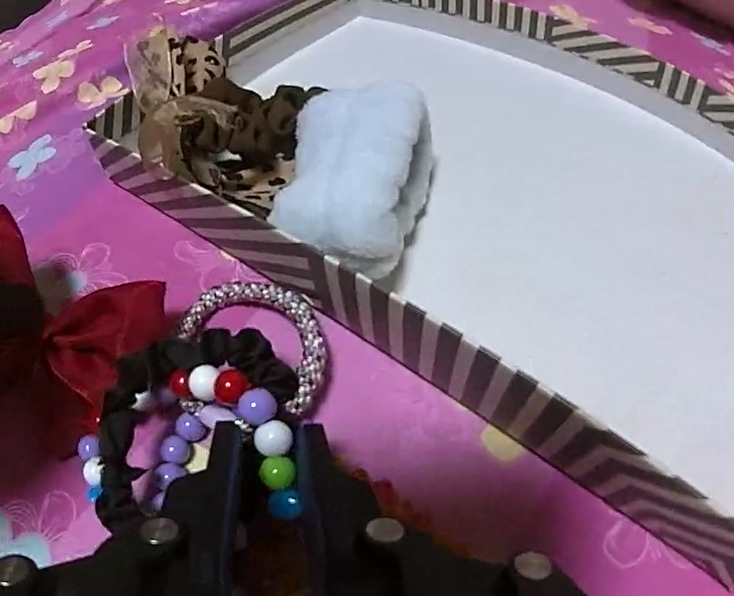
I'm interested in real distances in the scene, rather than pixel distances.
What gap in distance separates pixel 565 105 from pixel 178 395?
0.796ft

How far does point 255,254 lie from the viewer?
0.165m

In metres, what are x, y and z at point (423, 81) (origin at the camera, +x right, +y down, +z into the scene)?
(0.037, -0.122, 0.254)

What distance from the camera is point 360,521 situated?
83 millimetres

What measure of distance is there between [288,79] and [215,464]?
0.779 ft

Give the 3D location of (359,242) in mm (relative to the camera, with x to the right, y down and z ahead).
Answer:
(-2, -17, 145)

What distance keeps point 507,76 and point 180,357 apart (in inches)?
9.45

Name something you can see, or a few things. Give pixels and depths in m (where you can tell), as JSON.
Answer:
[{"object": "sparkly ring bracelet", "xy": [307, 327]}, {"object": "white fluffy scrunchie", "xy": [363, 169], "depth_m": 0.151}, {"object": "beaded bracelet", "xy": [276, 445]}, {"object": "red bow", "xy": [79, 327], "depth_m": 0.142}, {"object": "leopard scrunchie", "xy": [252, 122], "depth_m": 0.193}, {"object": "striped box", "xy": [441, 346], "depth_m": 0.127}]

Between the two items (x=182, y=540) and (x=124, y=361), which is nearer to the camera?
(x=182, y=540)

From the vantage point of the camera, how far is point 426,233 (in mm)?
187

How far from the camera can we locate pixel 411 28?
0.983 feet

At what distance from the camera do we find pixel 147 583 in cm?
6.0

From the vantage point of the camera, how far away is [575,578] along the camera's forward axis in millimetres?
114

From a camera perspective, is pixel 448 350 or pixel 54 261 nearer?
pixel 448 350

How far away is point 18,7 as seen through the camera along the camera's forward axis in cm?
81.3

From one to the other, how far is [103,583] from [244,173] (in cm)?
17.4

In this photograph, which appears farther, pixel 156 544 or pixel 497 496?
pixel 497 496

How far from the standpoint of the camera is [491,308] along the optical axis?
6.55 inches
